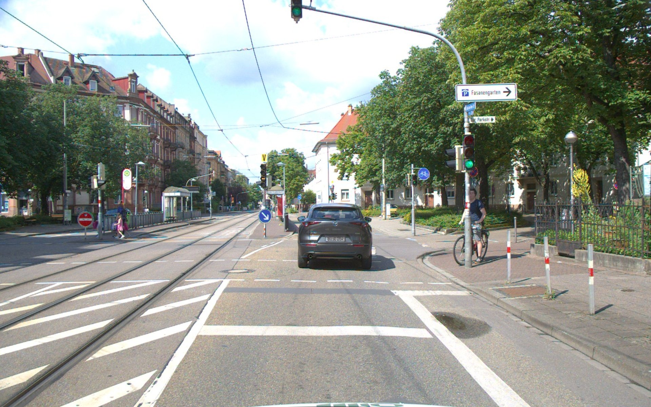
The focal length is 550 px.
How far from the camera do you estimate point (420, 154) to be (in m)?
33.0

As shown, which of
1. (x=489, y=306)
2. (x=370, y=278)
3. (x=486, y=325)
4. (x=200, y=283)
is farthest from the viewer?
(x=370, y=278)

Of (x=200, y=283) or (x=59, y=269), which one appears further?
(x=59, y=269)

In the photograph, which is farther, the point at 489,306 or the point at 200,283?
the point at 200,283

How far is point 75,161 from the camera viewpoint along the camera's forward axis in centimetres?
5135

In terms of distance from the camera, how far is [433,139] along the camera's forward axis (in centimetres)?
3162

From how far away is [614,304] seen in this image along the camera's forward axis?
7778 mm

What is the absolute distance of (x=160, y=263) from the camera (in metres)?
14.4

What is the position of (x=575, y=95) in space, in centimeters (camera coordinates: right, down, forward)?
(1028, -418, 2301)

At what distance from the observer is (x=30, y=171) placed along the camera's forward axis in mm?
40989

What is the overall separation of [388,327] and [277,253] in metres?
10.4

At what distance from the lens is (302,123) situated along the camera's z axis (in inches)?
1875

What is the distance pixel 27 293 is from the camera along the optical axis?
9.68 metres

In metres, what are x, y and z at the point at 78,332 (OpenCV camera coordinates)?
(-3.00, 1.50, 6.50)

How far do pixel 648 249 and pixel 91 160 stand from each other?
48.7 m

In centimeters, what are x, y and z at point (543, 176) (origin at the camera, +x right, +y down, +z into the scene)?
(2390, -259, 6171)

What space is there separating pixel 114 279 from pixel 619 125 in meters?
19.2

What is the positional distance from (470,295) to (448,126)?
22540mm

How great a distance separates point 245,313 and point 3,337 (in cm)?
287

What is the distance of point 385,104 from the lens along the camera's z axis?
32925 millimetres

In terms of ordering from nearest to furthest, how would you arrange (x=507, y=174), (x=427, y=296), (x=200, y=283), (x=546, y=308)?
1. (x=546, y=308)
2. (x=427, y=296)
3. (x=200, y=283)
4. (x=507, y=174)

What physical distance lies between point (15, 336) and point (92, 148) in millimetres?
48123

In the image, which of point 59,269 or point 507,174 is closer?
point 59,269
